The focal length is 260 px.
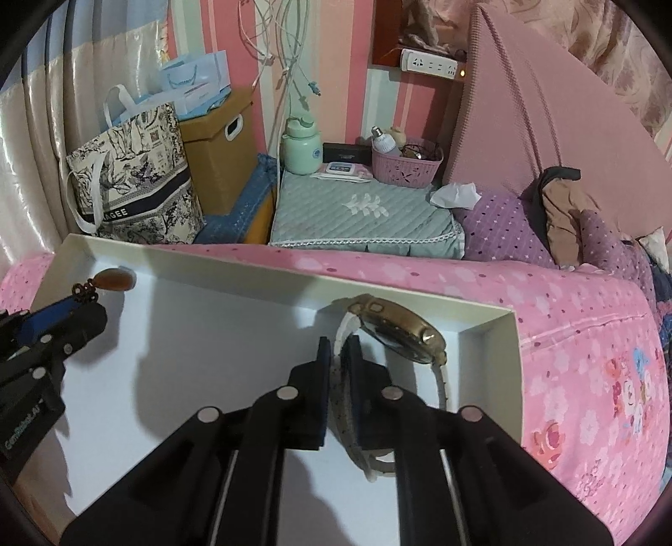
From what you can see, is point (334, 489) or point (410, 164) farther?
point (410, 164)

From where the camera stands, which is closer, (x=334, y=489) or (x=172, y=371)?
(x=334, y=489)

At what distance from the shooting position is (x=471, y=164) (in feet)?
1.865

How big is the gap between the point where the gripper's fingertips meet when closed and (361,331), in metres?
0.015

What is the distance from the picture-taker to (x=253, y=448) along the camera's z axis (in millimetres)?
50

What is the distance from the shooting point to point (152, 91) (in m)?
0.451

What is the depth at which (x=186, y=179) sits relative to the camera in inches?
16.70

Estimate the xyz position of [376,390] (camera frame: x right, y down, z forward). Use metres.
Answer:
(0.013, 0.037, 0.077)

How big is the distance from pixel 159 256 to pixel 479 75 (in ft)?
2.213

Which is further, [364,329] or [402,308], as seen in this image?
[364,329]

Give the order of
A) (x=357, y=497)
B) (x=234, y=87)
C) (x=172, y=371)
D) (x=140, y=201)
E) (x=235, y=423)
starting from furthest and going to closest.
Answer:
(x=234, y=87), (x=140, y=201), (x=172, y=371), (x=357, y=497), (x=235, y=423)

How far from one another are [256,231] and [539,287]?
586mm

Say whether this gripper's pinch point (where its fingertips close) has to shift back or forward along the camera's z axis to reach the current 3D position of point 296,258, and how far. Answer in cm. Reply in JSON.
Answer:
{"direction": "forward", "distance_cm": 3.3}

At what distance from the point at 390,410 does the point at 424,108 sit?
0.771 metres

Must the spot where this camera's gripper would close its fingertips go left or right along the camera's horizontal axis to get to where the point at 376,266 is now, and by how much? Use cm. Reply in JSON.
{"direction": "right", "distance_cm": 2.4}

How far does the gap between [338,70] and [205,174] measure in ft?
1.390

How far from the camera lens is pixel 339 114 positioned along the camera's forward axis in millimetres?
628

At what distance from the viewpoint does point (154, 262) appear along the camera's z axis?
0.428 ft

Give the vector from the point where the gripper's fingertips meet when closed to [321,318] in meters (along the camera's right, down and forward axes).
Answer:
(-0.009, -0.013, 0.009)

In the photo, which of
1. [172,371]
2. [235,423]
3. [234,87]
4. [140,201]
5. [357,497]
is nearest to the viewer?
[235,423]

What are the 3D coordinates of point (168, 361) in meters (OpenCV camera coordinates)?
(-0.096, 0.049, 0.119)

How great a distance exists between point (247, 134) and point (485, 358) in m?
0.728

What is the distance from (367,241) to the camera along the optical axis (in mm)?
558

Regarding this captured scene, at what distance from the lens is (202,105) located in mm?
410

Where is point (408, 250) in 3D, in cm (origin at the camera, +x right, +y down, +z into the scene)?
(16.2, -5.6, 57.1)

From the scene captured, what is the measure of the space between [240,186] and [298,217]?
0.666 ft

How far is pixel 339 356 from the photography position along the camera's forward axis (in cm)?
11.0
